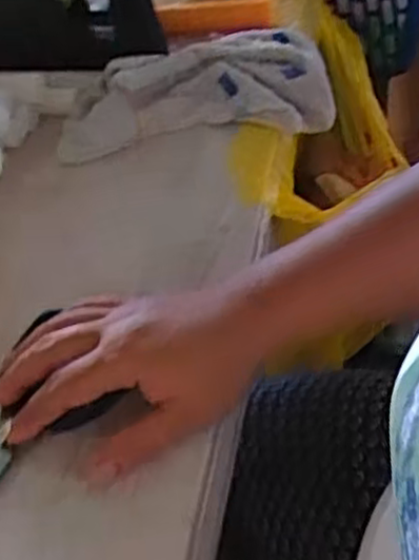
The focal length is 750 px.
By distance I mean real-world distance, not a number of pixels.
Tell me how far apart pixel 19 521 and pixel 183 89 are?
35.5 centimetres

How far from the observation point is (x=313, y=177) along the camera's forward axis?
0.780 metres

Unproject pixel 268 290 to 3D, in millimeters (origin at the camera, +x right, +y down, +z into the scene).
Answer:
(32, 6, 402)

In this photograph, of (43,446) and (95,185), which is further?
(95,185)

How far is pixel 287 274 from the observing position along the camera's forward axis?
1.337 ft

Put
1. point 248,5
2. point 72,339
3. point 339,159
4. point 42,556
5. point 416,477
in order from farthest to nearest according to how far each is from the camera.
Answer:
point 339,159
point 248,5
point 72,339
point 42,556
point 416,477

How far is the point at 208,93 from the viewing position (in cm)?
58.9

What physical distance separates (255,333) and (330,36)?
435mm

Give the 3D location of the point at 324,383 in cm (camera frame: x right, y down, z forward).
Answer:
(9.2, 8.2, 58.7)

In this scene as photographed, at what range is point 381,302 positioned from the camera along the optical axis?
0.396 m

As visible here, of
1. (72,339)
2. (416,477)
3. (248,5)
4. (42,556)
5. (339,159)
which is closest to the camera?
(416,477)

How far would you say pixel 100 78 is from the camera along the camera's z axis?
0.614m

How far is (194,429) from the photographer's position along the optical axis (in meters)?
0.381

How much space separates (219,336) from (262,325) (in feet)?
0.078

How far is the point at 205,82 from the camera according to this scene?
1.936 ft

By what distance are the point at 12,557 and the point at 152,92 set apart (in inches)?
14.35

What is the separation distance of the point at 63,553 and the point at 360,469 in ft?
0.804

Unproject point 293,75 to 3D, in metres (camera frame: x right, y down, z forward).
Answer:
(0.065, -0.157, 0.586)

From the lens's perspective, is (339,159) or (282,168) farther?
(339,159)

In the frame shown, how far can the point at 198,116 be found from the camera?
0.586 m

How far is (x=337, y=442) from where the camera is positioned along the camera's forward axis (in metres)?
0.548

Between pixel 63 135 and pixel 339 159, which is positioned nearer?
pixel 63 135

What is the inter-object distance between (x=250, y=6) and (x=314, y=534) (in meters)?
0.451
